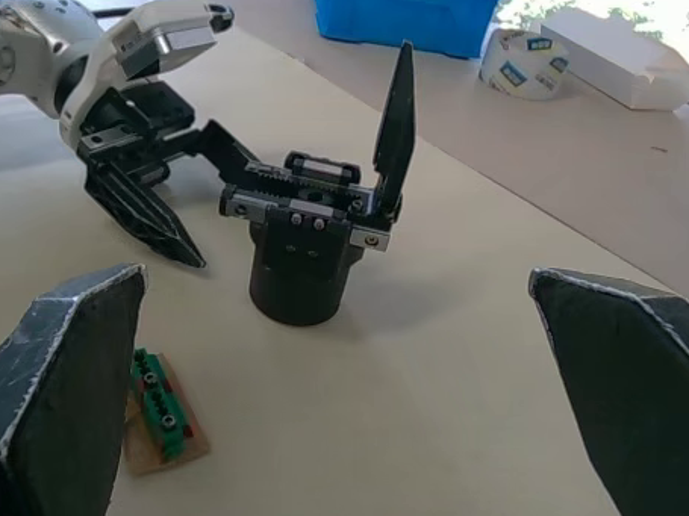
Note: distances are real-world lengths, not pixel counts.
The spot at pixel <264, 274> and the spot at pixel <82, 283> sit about 18.4 cm from each other.
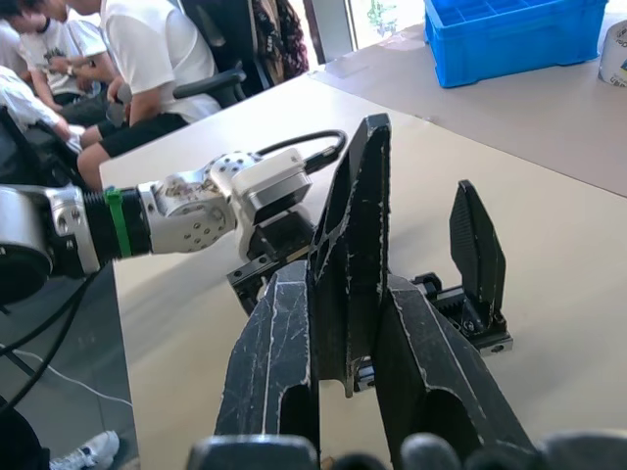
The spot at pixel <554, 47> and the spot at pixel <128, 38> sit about 118.8 cm from each other.
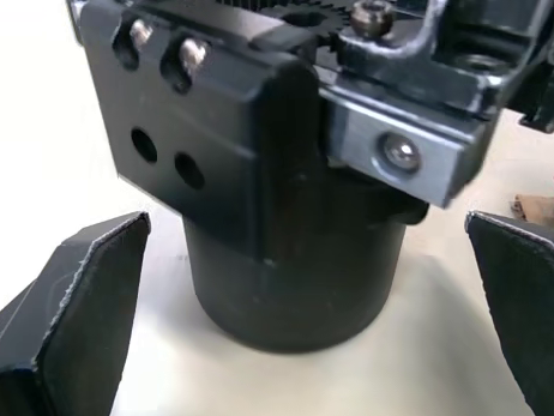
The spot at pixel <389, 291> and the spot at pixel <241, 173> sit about 6.1 cm from each other.
